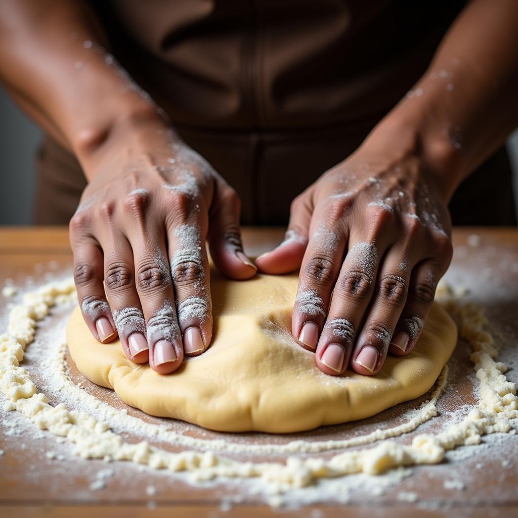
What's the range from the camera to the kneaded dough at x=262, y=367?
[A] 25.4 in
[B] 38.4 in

A

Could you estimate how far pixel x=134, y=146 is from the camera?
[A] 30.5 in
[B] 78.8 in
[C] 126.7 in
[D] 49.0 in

A

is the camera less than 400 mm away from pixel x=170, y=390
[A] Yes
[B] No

B

